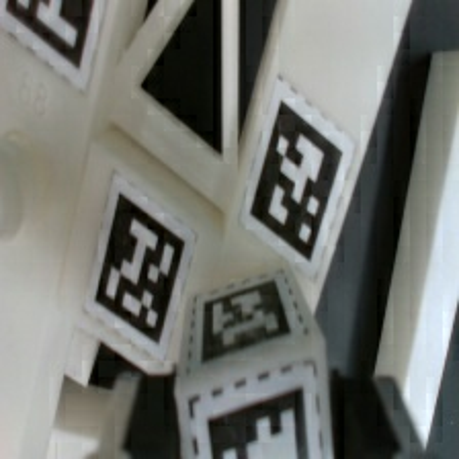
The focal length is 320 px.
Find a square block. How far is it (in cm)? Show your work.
Position in the image: (253, 378)
Opposite edges: (179, 371), (324, 362)
Size in pixels = sqrt((324 - 179)**2 + (371 - 362)**2) = 145 px
Actual size ~ 2.8 cm
Depth = focal length * actual size / size in pixels = 320 * 2.8 / 145 = 6.2 cm
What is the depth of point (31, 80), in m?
0.09
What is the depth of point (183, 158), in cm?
10.2
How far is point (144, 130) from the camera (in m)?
0.10
